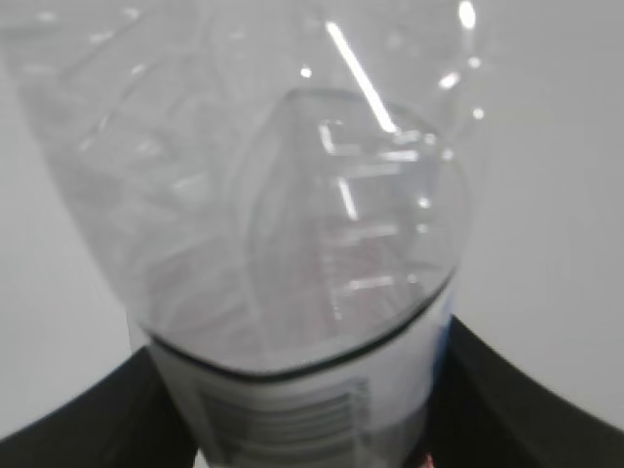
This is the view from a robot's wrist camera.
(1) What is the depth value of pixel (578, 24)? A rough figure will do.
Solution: In camera coordinates, pixel (578, 24) has a depth of 344 mm.
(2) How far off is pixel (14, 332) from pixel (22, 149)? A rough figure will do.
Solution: Pixel (14, 332) lies at a distance from pixel (22, 149) of about 125 mm.
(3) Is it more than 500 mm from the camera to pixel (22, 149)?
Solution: No
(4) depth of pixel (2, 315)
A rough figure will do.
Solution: The picture puts pixel (2, 315) at a depth of 310 mm.
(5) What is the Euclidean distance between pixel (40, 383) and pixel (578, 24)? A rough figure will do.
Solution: Pixel (40, 383) and pixel (578, 24) sit about 445 mm from each other.
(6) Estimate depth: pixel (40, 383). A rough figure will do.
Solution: The picture puts pixel (40, 383) at a depth of 317 mm.
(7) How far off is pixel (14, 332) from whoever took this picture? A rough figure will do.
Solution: Pixel (14, 332) sits 311 mm from the camera.
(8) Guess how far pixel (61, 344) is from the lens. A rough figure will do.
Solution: From the look of it, pixel (61, 344) is 319 mm from the camera.
